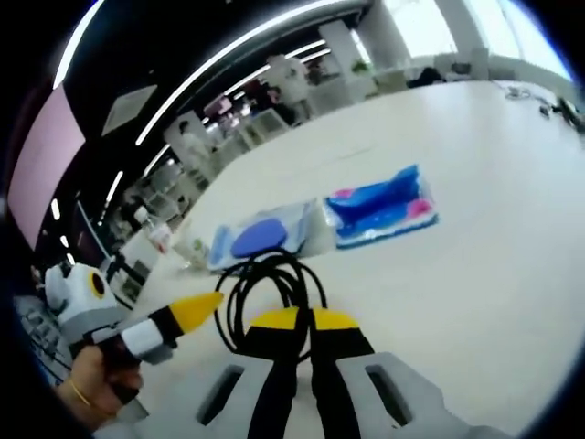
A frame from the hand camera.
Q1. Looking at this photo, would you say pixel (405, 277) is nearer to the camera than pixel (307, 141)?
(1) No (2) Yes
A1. (2)

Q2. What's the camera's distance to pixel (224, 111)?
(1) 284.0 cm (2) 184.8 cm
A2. (1)

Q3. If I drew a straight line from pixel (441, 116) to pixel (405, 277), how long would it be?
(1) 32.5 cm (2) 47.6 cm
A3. (2)

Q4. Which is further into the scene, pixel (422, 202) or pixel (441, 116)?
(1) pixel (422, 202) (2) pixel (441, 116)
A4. (2)

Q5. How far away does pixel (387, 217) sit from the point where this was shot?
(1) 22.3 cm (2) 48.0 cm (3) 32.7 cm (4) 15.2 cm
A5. (1)

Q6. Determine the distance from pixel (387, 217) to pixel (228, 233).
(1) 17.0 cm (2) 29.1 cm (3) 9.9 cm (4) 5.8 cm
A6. (2)

